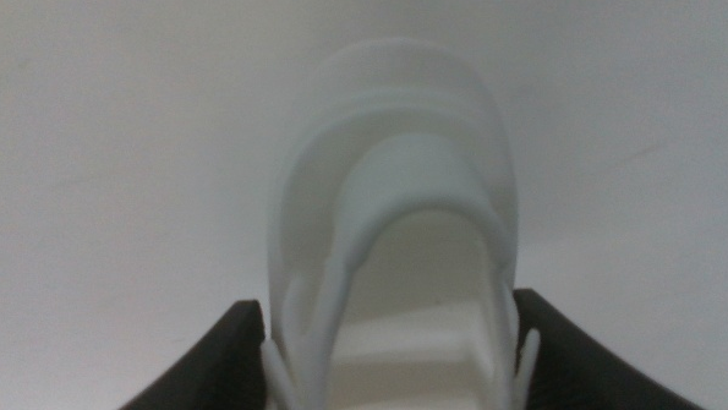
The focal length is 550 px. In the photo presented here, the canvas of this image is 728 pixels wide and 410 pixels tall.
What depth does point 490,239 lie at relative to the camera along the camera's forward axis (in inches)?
6.42

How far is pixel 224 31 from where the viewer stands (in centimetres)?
14.3

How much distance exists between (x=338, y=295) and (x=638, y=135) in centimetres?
9.7

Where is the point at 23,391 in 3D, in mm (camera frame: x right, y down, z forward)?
(-110, 60, 182)

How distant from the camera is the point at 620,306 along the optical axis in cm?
17.8

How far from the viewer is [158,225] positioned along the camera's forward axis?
6.36 inches

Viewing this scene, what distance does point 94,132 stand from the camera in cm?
15.3

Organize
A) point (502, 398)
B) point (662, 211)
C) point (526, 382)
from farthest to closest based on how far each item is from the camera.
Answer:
point (662, 211)
point (502, 398)
point (526, 382)

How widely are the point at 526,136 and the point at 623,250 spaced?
1.98 inches

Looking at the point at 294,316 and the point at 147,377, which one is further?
the point at 147,377

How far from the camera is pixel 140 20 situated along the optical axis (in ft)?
0.467

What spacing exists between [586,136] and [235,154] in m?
0.099

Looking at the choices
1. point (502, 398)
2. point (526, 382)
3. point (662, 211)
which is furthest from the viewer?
point (662, 211)

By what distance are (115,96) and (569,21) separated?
122 mm

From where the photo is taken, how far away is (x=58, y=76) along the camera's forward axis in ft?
0.484

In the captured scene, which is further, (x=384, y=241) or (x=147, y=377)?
(x=147, y=377)

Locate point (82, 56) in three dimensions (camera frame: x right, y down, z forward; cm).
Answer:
(-7.3, -3.8, 14.6)

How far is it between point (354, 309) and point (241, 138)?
0.056 meters

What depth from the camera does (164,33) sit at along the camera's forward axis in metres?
0.144

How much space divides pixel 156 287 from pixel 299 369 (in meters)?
0.052

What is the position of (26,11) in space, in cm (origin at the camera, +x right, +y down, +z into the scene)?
(-8.5, -4.9, 14.2)

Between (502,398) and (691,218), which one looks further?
(691,218)

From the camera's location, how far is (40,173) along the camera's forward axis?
6.16 inches
